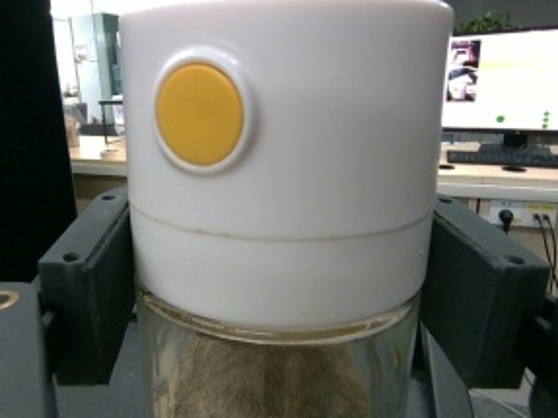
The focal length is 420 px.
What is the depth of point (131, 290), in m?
0.087
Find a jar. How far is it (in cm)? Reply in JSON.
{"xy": [284, 205], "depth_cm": 6.2}
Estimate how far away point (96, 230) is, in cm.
8.0
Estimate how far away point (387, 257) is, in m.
0.069
